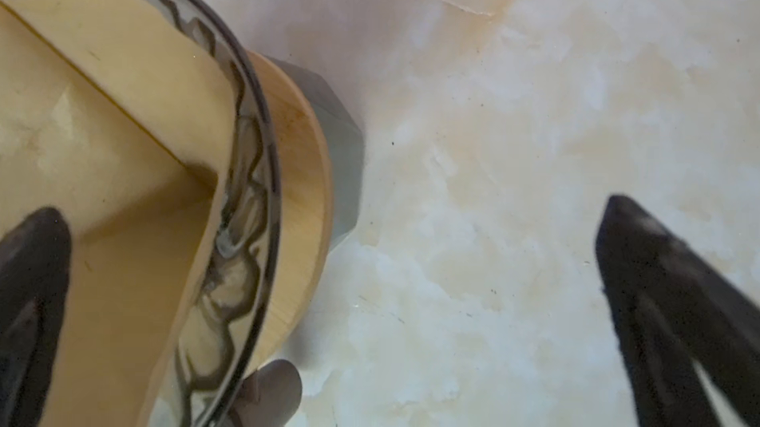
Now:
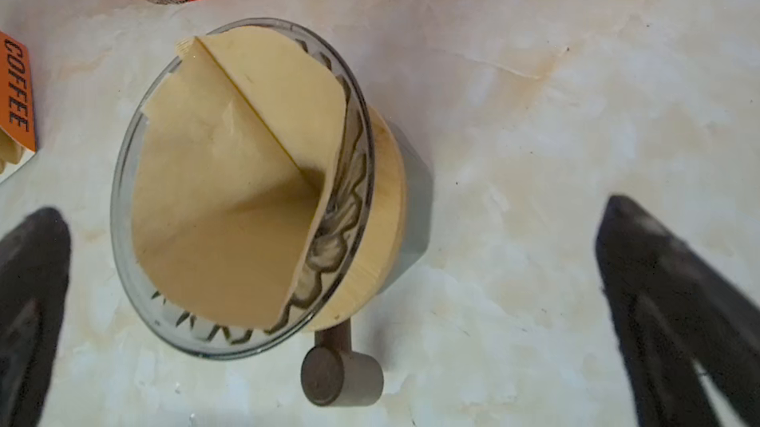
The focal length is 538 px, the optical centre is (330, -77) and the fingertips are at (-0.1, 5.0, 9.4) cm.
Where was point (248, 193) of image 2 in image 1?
[104, 214]
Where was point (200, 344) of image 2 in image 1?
out of view
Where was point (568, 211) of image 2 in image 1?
[524, 174]
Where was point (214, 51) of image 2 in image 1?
[30, 18]
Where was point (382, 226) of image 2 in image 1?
[304, 239]
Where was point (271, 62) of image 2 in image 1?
[123, 32]
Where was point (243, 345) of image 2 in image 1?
out of view
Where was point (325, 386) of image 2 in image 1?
out of view
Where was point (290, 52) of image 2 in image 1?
[150, 18]
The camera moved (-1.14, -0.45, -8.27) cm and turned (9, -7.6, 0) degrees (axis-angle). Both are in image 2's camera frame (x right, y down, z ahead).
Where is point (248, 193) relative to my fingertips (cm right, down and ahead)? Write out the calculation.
Match in image 1: (104, 214)
Lens distortion: small
Corrected for the turn = (104, 214) rotated by (-9, 7.6, 0) degrees = (166, 316)
Shift in y = 316 - 193 = 123 px
Pixels from centre = 316 - (-77) = 393 px
Depth = (focal length * move down - pixels from centre * move ahead) / shift = (538 * (-0.45) - 393 * (-8.27)) / 123 = (-242.1 - (-3250.11)) / 123 = 3008.01 / 123 = 24.5 cm
Right of the camera ~ -3.7 cm
Down from the camera ~ 11.5 cm
From the fingertips = (right, down, depth) - fingertips = (-3.7, 11.5, 24.5) - (-0.1, 5.0, 9.4) = (-3.6, 6.5, 15.1) cm
If I closed now, would that point be between the fingertips? no
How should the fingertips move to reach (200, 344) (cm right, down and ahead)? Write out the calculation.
Match in image 1: out of view, so can't triangulate
Depth ~ 17.5 cm
Right of the camera ~ -4.2 cm
Down from the camera ~ 12.9 cm
From the fingertips = (right, down, depth) - fingertips = (-4.2, 12.9, 17.5) - (-0.1, 5.0, 9.4) = (-4.1, 7.9, 8.1) cm
If I closed now, would that point be between the fingertips? no
